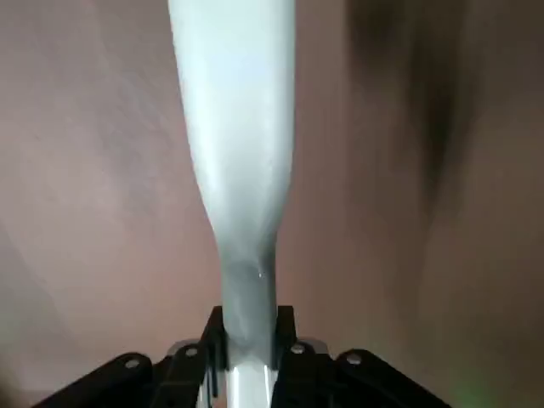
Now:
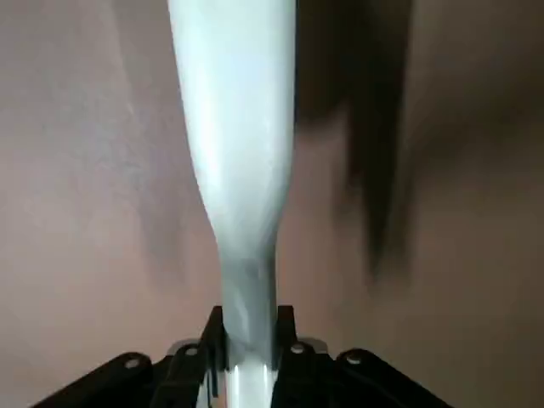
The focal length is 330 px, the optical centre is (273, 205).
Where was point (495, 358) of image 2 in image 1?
[447, 327]
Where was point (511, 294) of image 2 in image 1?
[451, 280]
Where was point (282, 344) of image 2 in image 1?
on the gripper
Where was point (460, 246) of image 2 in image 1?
[408, 248]
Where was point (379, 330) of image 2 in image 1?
[357, 309]
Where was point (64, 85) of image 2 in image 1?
[126, 153]
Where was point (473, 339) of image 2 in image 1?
[428, 314]
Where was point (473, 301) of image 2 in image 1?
[424, 286]
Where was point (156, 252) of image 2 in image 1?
[192, 259]
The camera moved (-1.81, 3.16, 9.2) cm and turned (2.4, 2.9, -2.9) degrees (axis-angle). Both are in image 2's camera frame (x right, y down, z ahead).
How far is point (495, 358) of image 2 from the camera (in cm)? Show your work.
In image 1: (447, 327)
Lens distortion: small
With the camera's turn undone = (447, 327) rotated by (-2.4, -2.9, 2.9) degrees = (422, 348)
Disparity in x = 422 - 495 = -73 px
Pixels from centre = 422 - 273 = 149 px
Depth = (focal length * move right - pixels from centre * move ahead) / disparity = (330 * (-1.81) - 149 * 9.2) / (-73) = (-597.3 - 1370.8) / (-73) = -1968.1 / (-73) = 27.0 cm
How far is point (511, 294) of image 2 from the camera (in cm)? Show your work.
In image 1: (451, 280)
Lens distortion: small
With the camera's turn undone = (451, 280) rotated by (-2.4, -2.9, 2.9) degrees = (428, 301)
Disparity in x = 428 - 511 = -83 px
Pixels from centre = 428 - 273 = 155 px
Depth = (focal length * move right - pixels from centre * move ahead) / disparity = (330 * (-1.81) - 155 * 9.2) / (-83) = (-597.3 - 1426) / (-83) = -2023.3 / (-83) = 24.4 cm
